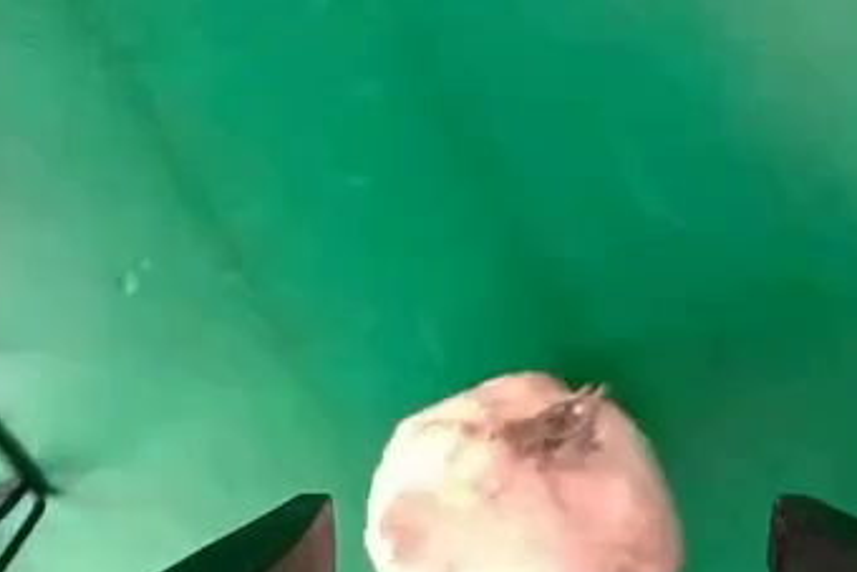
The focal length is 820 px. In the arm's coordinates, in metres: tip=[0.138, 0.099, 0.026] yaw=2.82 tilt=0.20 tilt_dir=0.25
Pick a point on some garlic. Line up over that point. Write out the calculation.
Garlic: pixel (520, 510)
Going straight down, the gripper lands at: (564, 538)
Offset right in the image ≈ -0.005 m
Offset up in the image ≈ 0.008 m
Image right, in the arm's axes = (cos(yaw), sin(yaw)) = (cos(2.82), sin(2.82)) = (-0.949, 0.316)
Image up, in the arm's axes = (-sin(yaw), cos(yaw)) = (-0.316, -0.949)
Move = offset right × image right + offset up × image up = -0.005 × (-0.949, 0.316) + 0.008 × (-0.316, -0.949) = (0.002, -0.009) m
New position = tip + move = (0.138, 0.099) + (0.002, -0.009) = (0.140, 0.090) m
Distance to move = √(0.002² + (-0.009)²) = 0.009 m
Lined up before moving (within 0.02 m)? 0.009 < 0.02, so yes
